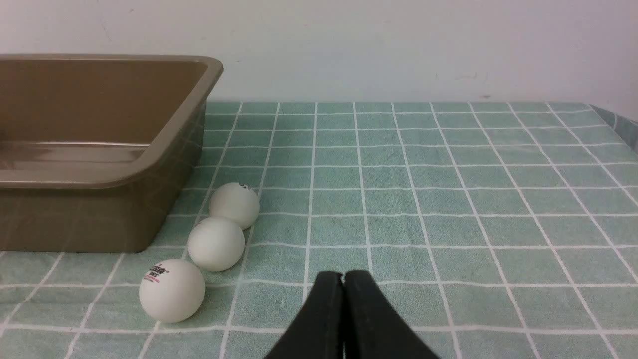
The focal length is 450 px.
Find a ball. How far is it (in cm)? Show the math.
Pixel: (173, 285)
Endpoints: (172, 259), (172, 322)
Span in the image = 322 - 259 = 63 px
Real span ≈ 3.9 cm
Distance = focal length × real span / span in the image = 450 × 3.9 / 63 = 27.9 cm
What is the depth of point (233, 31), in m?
0.543
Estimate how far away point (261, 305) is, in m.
0.311
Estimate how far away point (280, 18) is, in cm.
53.1
